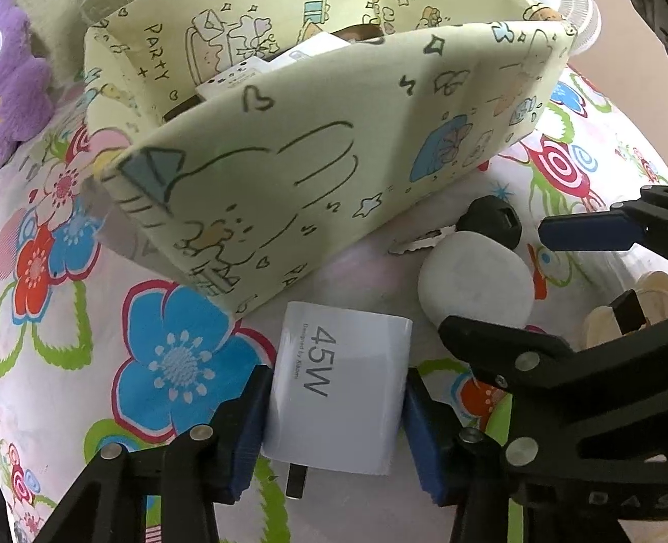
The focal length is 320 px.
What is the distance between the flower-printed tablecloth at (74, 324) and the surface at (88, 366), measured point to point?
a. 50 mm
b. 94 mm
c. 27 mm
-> c
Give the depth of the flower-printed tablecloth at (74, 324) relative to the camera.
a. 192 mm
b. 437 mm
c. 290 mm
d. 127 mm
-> d
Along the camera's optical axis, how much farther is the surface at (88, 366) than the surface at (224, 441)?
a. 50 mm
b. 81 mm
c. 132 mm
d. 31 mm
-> a
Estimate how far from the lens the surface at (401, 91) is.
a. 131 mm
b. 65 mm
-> b
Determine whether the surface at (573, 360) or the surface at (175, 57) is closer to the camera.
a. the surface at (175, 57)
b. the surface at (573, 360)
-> b
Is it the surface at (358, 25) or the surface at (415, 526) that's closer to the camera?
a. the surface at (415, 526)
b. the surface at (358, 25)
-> a
